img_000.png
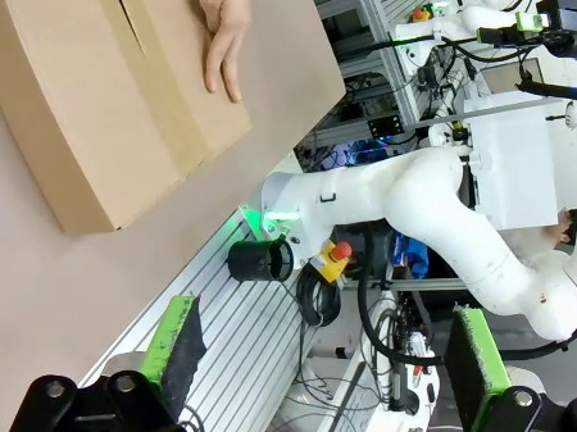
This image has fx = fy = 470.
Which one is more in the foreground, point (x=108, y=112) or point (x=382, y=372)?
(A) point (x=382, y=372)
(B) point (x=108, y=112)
B
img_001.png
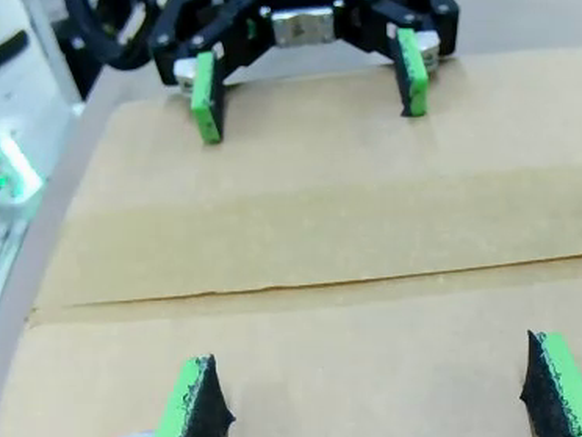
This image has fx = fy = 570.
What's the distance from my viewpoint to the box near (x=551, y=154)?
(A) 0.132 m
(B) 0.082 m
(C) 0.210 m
C
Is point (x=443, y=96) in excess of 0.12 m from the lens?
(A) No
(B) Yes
B
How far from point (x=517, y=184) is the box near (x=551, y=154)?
0.024 m
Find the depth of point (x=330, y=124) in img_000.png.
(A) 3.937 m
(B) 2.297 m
B
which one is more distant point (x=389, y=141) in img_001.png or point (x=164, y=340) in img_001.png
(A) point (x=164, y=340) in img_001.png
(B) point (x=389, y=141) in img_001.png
B
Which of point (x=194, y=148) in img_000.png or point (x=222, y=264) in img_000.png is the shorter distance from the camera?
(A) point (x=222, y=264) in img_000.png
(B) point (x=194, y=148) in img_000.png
B
